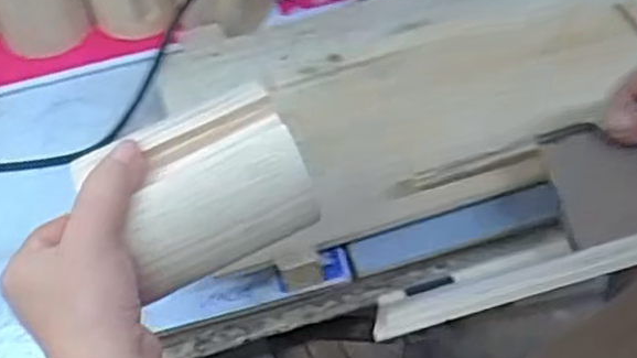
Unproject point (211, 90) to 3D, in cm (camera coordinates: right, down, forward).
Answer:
(-8.4, -6.9, 61.5)

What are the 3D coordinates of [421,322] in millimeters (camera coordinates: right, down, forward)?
(64, 89, 491)

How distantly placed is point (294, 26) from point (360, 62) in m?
0.08

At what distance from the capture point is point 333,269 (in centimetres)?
54.2

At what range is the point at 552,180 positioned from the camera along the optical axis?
54.4cm

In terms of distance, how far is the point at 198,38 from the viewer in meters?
0.64

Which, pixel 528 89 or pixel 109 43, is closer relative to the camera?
pixel 528 89

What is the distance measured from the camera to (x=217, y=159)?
0.37 m

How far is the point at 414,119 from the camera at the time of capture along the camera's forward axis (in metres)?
0.58

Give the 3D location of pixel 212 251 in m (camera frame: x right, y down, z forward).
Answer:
(-0.050, 0.034, 0.372)

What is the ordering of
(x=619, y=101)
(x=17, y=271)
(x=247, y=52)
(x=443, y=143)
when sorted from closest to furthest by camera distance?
(x=17, y=271) < (x=619, y=101) < (x=443, y=143) < (x=247, y=52)

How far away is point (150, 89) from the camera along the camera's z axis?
2.085 feet

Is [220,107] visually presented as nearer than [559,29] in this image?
Yes

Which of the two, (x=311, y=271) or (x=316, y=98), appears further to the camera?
(x=316, y=98)

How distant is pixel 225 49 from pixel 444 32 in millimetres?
176

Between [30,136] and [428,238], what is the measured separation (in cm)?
32.2

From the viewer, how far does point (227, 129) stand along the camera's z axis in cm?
37.3

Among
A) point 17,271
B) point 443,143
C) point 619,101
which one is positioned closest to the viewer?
point 17,271

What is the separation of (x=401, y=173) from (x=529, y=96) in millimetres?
124

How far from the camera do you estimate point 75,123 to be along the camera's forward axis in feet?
2.07

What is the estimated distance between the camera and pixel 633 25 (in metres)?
0.63

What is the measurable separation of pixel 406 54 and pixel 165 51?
0.675 feet

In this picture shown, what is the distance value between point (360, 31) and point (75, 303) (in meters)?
0.38
